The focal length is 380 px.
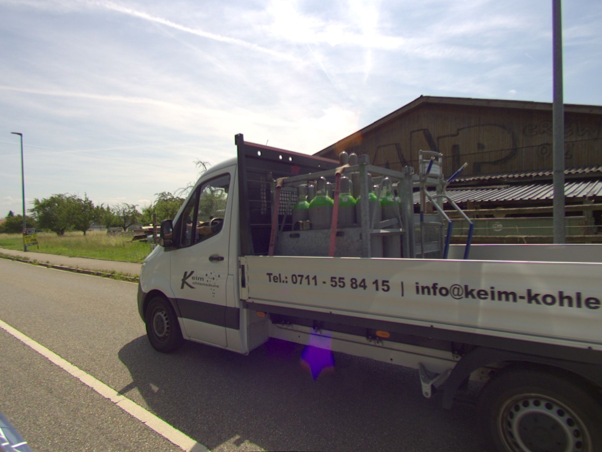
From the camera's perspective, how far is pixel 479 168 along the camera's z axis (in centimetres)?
266

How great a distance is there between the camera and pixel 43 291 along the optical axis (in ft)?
30.6

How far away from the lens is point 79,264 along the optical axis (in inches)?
611

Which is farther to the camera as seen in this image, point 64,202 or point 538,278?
point 64,202

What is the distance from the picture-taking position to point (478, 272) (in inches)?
85.9

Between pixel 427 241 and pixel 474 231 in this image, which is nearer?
pixel 474 231

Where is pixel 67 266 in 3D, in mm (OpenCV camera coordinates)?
(-9498, 1620, 14923)

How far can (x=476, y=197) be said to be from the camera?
2601 millimetres

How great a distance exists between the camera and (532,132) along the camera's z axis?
9.83 ft

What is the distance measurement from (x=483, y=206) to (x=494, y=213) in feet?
0.53

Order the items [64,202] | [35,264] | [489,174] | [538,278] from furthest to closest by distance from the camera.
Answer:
[64,202] → [35,264] → [489,174] → [538,278]

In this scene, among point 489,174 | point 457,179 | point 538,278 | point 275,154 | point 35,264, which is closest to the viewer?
point 538,278

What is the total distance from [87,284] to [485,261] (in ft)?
36.6

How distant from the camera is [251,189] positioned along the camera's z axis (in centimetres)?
357

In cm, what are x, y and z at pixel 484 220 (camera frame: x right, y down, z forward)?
(123, -4, 258)

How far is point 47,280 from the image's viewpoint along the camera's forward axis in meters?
11.7

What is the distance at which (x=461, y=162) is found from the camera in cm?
260

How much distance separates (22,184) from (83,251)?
837 centimetres

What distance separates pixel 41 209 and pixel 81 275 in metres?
60.0

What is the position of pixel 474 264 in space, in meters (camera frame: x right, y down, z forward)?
(0.99, 0.22, 2.19)

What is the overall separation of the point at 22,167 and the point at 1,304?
23.2m

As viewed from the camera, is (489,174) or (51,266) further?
(51,266)

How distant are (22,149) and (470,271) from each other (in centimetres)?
3190
